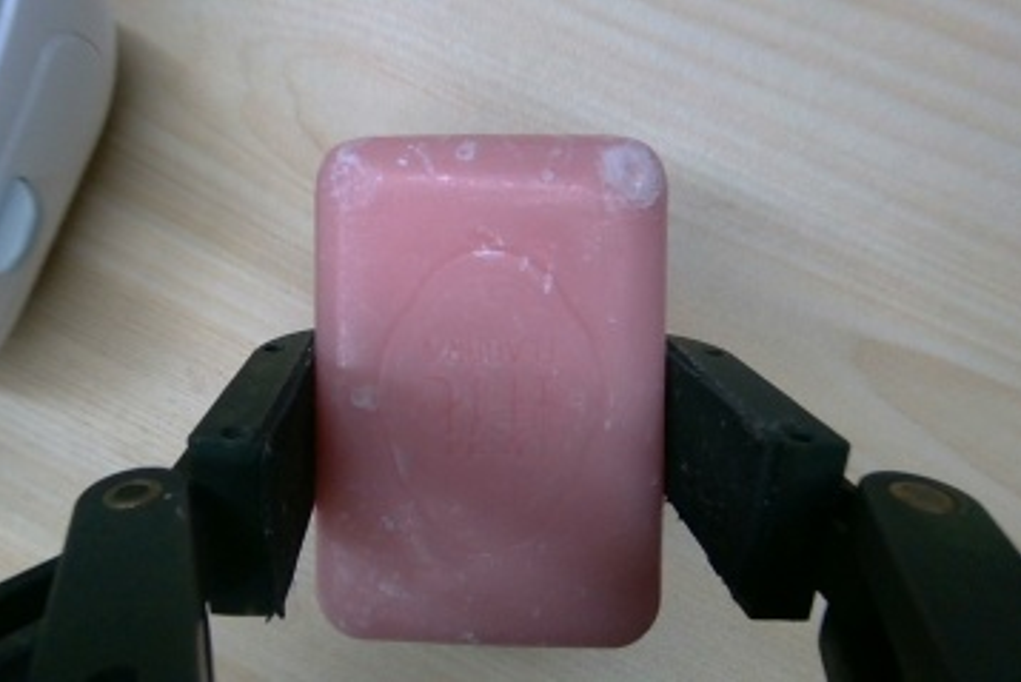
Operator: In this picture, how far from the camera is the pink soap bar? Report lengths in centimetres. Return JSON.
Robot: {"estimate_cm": 8.3}
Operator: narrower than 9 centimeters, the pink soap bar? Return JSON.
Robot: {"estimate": true}
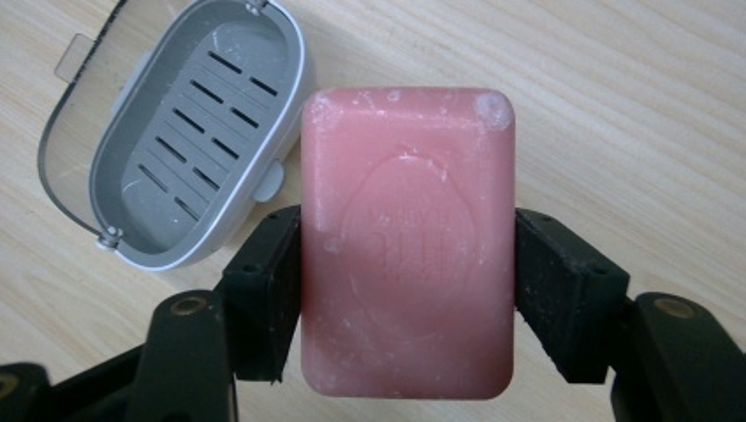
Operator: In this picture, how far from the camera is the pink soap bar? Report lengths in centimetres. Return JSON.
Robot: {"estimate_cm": 8.3}
